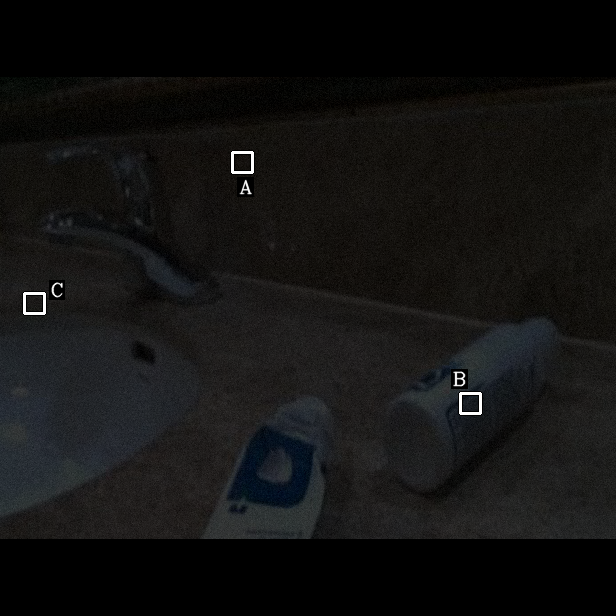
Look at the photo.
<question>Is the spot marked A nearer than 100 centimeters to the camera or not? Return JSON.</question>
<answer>{"estimate": true}</answer>
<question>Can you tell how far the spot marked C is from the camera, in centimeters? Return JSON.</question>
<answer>{"estimate_cm": 67.6}</answer>
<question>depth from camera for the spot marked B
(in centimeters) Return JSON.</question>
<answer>{"estimate_cm": 29.1}</answer>
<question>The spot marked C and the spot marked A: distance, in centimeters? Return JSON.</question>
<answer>{"estimate_cm": 28.7}</answer>
